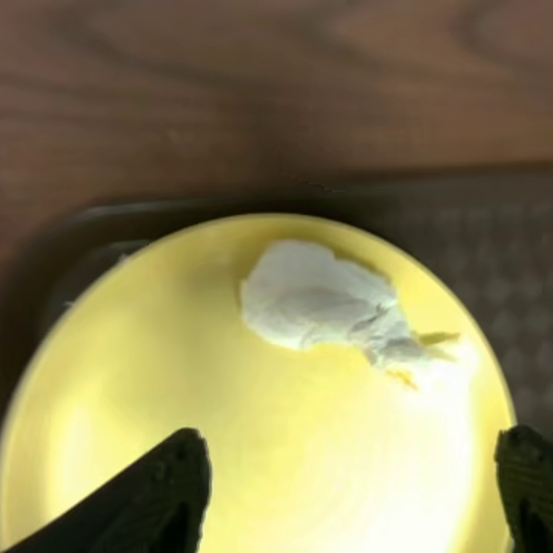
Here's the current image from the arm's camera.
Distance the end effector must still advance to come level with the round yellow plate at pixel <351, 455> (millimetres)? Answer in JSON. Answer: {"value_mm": 81}
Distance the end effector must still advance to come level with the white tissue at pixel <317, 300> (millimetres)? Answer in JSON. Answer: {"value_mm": 103}
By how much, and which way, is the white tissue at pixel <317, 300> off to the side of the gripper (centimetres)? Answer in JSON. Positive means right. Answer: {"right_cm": -1.2}
